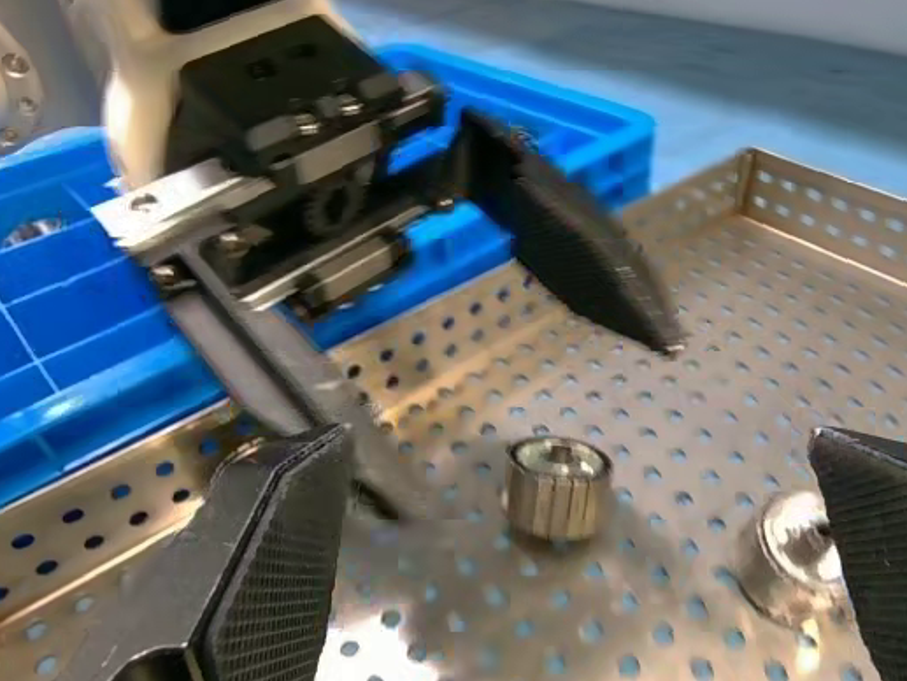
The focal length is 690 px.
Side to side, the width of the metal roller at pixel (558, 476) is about 3.2 cm.
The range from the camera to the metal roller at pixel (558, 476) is 21.0 cm.
